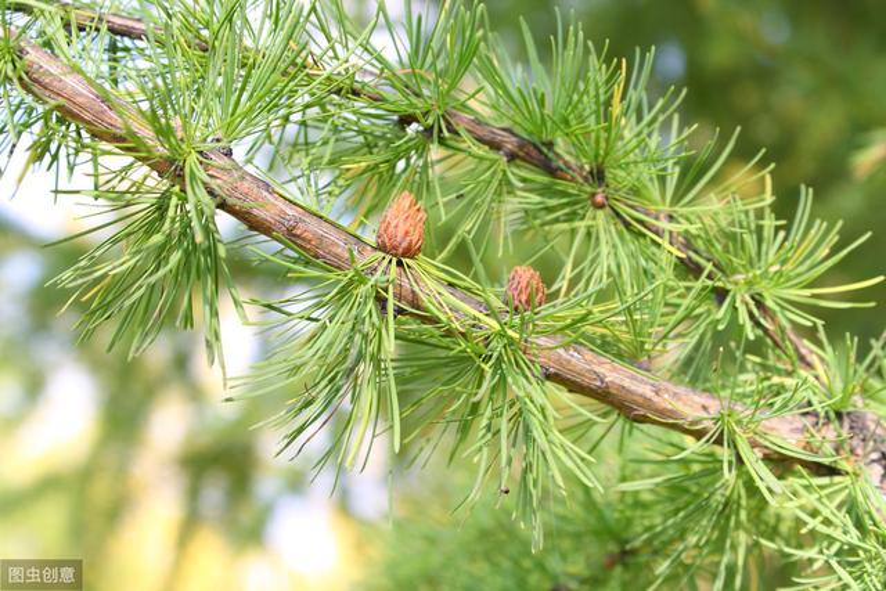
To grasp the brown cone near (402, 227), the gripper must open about 0.4 in.
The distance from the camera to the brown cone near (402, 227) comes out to 10.8 in.
